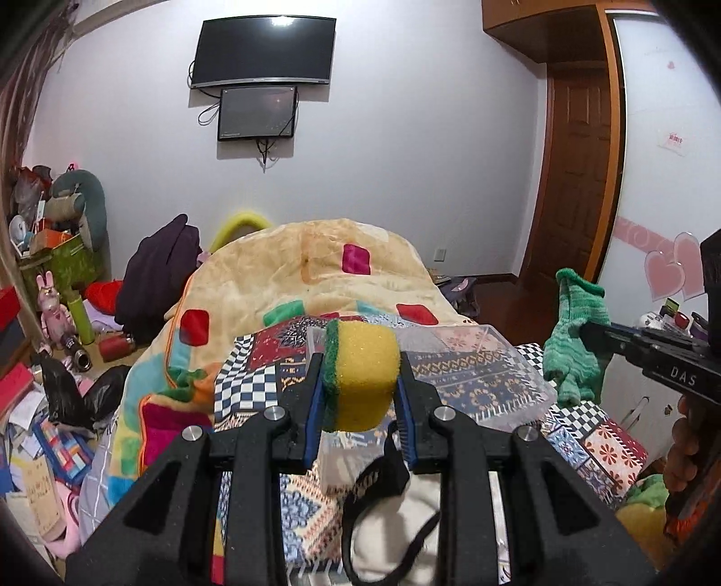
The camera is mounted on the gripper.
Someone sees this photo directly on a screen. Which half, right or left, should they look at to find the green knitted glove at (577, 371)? right
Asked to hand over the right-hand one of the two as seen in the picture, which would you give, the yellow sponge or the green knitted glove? the green knitted glove
